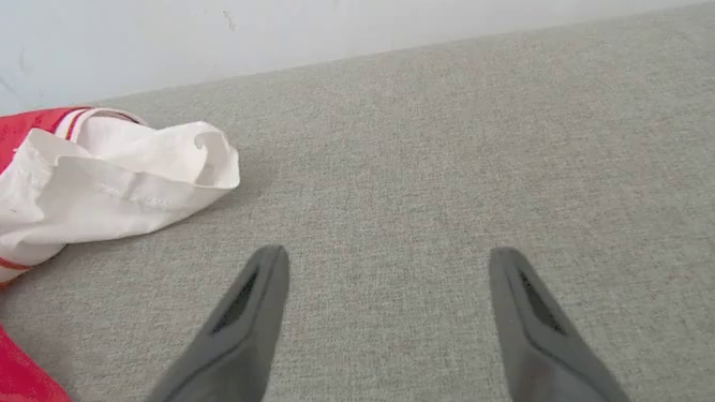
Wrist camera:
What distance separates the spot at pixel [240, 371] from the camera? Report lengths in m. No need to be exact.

about 0.08 m

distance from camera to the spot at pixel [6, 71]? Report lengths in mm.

about 572 mm

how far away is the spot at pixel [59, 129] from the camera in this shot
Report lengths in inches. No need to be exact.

about 12 in

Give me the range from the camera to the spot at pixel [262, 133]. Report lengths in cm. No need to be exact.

about 31 cm

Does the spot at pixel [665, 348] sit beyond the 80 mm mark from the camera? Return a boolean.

true

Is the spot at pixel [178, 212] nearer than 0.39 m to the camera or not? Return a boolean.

true

